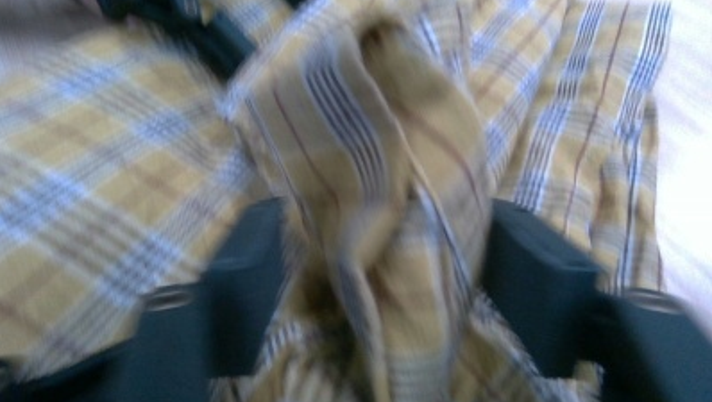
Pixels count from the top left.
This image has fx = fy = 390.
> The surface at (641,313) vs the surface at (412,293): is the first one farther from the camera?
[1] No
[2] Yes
[1]
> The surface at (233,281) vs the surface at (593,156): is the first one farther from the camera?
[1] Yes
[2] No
[2]
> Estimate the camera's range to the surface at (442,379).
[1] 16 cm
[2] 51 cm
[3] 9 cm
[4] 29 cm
[3]
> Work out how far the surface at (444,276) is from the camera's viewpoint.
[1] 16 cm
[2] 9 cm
[2]
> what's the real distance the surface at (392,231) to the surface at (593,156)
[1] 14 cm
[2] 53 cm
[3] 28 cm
[1]
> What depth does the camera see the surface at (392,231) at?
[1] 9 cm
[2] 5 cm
[1]
